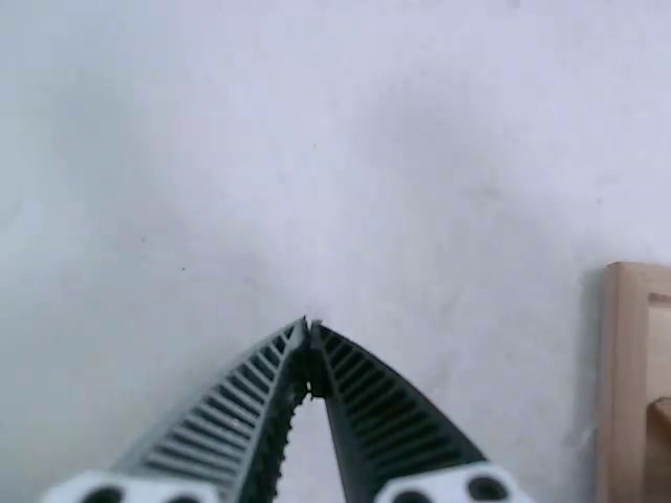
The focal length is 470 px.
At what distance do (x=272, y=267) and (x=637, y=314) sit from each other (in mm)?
119

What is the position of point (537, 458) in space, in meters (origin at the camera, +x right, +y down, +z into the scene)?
(0.063, 0.064, 0.148)

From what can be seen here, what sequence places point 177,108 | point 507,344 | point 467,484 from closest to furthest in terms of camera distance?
point 467,484 < point 507,344 < point 177,108

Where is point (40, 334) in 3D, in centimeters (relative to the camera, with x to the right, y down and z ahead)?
(-10.1, 2.8, 16.3)

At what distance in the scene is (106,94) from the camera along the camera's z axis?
18.4 cm

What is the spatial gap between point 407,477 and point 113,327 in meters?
0.122

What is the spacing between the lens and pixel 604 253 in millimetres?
162

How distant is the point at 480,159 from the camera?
0.562 feet

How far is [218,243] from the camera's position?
0.550 feet

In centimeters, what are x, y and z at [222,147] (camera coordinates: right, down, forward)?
(-4.2, -3.9, 17.6)

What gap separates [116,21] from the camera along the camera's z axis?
7.54 inches

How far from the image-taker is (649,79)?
0.177 meters

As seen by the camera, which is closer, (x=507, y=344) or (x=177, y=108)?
(x=507, y=344)

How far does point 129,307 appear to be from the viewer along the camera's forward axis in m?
0.164

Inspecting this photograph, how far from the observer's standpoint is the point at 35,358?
0.528 ft

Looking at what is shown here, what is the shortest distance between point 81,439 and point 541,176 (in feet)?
0.589

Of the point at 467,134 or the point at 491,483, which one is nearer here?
the point at 491,483

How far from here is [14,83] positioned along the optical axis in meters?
0.187

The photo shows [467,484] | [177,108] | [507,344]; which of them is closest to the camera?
[467,484]

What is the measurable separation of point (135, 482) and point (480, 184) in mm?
140

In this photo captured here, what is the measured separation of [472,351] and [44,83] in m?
0.190

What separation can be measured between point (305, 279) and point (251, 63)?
0.289ft
